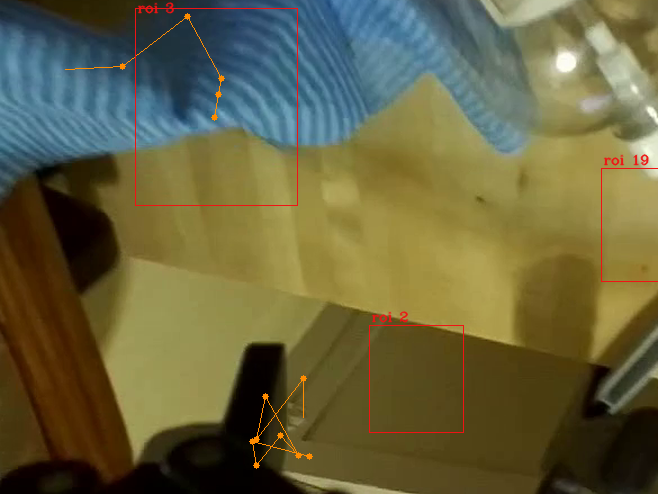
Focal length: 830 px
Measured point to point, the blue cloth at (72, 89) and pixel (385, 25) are 148 mm apart.
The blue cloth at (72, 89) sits 280 mm from the camera.
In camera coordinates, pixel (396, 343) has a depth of 1040 mm.
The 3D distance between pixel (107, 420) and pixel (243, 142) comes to 181 mm.
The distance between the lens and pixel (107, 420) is 472 mm.
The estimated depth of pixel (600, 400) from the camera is 459 mm.
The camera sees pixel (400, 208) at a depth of 470 mm.
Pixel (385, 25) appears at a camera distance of 368 mm.
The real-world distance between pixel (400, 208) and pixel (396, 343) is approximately 590 mm.
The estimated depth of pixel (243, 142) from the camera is 499 mm.
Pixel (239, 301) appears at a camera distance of 943 mm.
